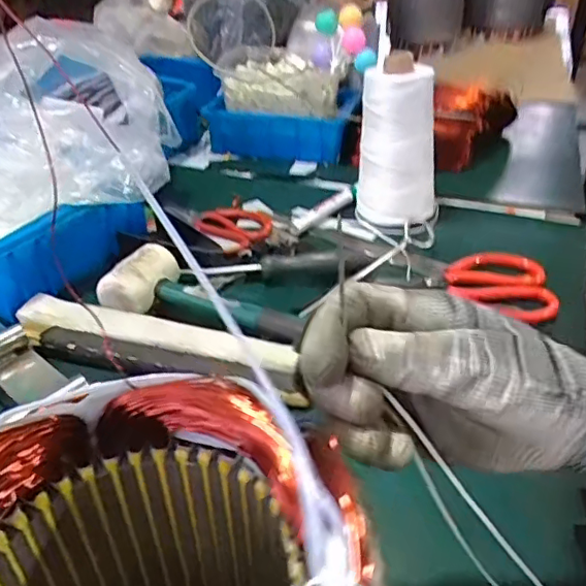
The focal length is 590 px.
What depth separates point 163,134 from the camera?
2.198 feet

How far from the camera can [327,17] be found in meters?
0.72

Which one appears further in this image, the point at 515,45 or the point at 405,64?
the point at 515,45

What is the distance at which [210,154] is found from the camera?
802 mm

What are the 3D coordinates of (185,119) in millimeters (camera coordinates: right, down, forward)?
(-144, -232, 784)

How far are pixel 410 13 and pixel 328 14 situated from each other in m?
0.53

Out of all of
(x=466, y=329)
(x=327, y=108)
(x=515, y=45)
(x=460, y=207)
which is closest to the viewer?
(x=466, y=329)

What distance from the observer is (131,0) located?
946mm

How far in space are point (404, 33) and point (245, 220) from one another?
0.80 meters

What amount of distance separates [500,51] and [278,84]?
2.535 feet

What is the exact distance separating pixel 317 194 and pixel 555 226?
0.886 ft

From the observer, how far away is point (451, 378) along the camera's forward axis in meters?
0.22

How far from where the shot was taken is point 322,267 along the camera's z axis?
55.3 cm

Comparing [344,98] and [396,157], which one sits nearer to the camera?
[396,157]

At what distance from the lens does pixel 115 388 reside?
0.712ft

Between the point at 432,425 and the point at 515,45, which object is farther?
the point at 515,45

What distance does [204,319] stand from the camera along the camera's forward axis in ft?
1.69

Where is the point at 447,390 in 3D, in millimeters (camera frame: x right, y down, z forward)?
(58, 36, 219)

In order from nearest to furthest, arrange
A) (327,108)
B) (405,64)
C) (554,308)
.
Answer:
(554,308)
(405,64)
(327,108)

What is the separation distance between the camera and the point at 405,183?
0.61 m

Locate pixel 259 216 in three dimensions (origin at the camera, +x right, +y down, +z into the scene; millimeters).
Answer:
(-38, -87, 662)

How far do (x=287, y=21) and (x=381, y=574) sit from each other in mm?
794

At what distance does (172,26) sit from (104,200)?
0.46 metres
